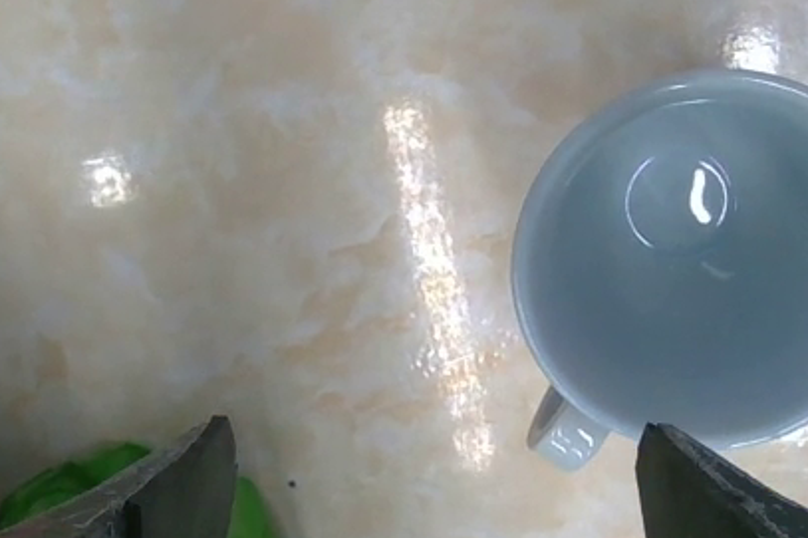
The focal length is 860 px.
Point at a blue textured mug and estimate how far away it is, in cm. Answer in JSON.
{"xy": [713, 247], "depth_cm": 25.7}
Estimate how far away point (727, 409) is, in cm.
20.3
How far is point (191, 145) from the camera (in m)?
0.29
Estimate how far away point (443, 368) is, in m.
0.31
